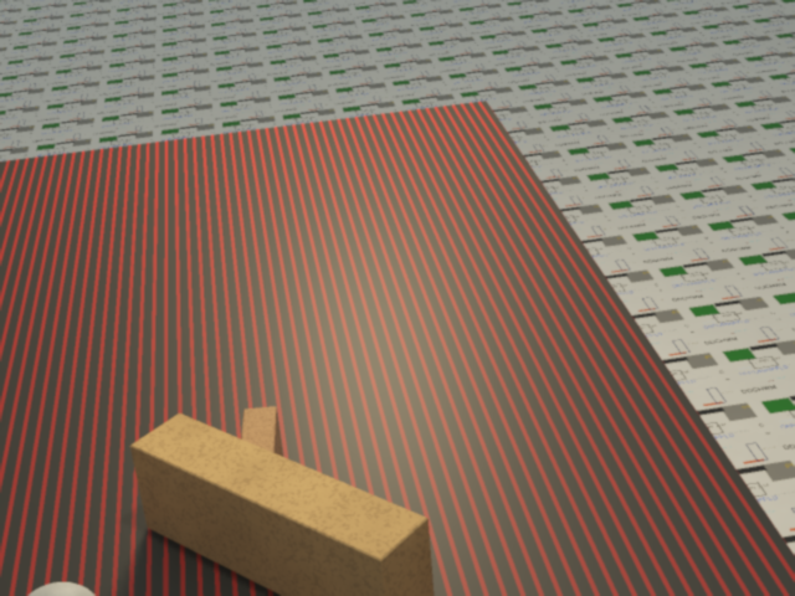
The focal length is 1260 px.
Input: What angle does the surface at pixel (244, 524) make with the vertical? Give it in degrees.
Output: approximately 0 degrees
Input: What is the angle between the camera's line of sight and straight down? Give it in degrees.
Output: approximately 62 degrees
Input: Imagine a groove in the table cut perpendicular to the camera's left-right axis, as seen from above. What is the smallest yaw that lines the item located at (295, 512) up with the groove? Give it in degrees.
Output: approximately 50 degrees
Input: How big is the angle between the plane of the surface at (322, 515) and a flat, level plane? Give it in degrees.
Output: approximately 0 degrees
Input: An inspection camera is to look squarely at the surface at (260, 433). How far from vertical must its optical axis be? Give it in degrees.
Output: approximately 0 degrees
